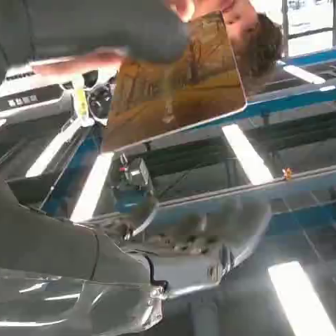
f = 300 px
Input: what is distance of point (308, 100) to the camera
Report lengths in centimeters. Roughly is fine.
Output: 427 cm
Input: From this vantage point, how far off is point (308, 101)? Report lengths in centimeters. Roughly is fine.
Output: 428 cm
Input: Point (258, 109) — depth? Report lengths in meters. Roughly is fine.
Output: 4.43 m
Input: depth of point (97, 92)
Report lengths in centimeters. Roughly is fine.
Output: 199 cm
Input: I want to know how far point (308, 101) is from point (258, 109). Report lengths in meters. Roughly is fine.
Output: 0.72 m
